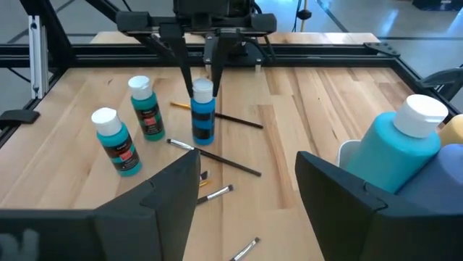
Does the tall blue bottle @ (203,101) have a width larger than 1.5 cm? yes
Which sits closer to the camera, the tall blue bottle @ (203,101) or the white cap @ (422,112), in this frame? the white cap
Give an estimate of the distance between the white cap @ (422,112) and the tall blue bottle @ (203,101). 22.1 cm
